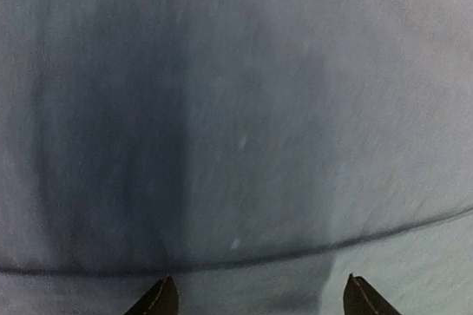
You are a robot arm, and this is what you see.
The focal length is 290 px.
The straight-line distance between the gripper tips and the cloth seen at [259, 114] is 6.3 cm.
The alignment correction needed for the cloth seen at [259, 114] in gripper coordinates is 0.1 cm to the left and 5.4 cm up.
